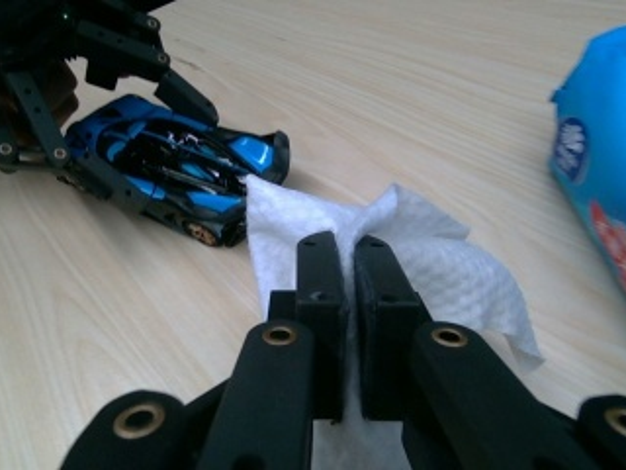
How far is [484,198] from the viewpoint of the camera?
22.9 centimetres

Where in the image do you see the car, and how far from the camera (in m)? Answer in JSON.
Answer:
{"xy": [175, 163], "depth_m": 0.236}

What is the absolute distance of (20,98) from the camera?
19.5 centimetres

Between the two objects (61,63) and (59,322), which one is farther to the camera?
(61,63)

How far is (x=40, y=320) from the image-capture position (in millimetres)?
216

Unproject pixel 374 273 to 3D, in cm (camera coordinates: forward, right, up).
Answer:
(8.5, 1.2, -0.8)

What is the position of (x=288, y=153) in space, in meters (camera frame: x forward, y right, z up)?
(0.238, -0.014, 0.045)

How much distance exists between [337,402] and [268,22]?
17.51 inches

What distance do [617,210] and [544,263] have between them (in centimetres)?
4.0

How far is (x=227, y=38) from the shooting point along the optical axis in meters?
0.429

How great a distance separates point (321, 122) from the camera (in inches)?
11.81

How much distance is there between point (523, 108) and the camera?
276 mm

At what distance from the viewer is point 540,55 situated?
31.6cm

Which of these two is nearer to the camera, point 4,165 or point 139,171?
point 4,165

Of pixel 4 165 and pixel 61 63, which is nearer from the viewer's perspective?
pixel 4 165

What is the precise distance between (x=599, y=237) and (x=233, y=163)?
17.7 centimetres

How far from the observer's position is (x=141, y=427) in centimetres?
5.1

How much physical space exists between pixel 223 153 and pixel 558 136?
0.556ft

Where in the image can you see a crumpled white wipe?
(460,265)
